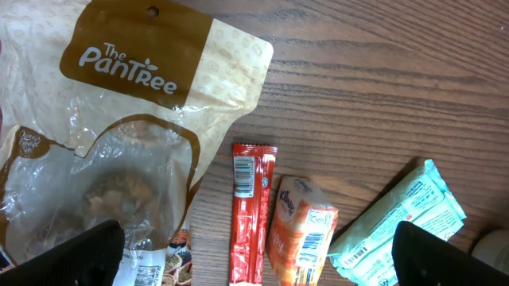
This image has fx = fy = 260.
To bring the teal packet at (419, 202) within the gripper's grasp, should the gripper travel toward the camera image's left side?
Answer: no
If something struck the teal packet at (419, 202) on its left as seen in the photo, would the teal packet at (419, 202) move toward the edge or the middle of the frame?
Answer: the edge
